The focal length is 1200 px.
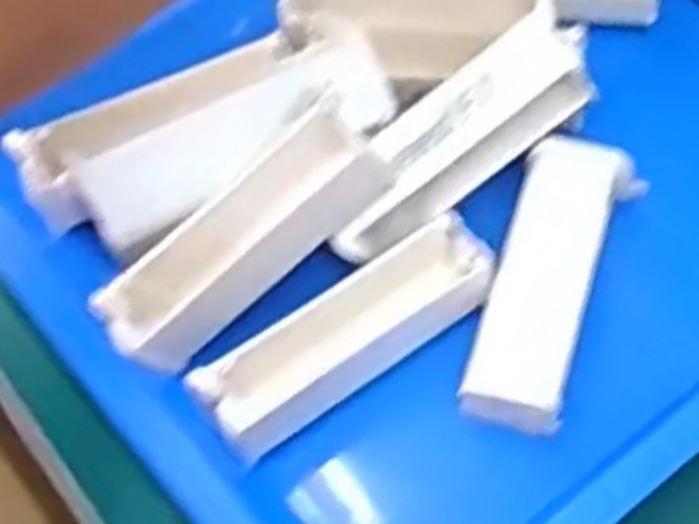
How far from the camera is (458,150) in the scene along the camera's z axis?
1.364 feet

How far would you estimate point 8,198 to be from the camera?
0.443m

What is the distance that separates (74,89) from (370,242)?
123 mm

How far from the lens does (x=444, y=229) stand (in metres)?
0.412

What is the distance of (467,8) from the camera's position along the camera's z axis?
463 millimetres

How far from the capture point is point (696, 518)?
0.378 meters

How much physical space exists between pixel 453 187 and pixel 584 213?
0.046m

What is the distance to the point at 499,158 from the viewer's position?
0.423 metres

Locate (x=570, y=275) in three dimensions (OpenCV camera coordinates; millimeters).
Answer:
(75, 4, 405)

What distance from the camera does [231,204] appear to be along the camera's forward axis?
412 millimetres

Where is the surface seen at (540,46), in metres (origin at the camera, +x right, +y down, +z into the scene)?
(0.065, -0.073, 0.410)

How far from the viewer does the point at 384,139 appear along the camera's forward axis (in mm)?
426

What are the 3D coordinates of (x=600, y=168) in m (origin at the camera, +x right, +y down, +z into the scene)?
(0.087, -0.033, 0.416)

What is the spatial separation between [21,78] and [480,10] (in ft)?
0.582

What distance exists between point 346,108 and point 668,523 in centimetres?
17.8

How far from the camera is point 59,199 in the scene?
43.9 cm
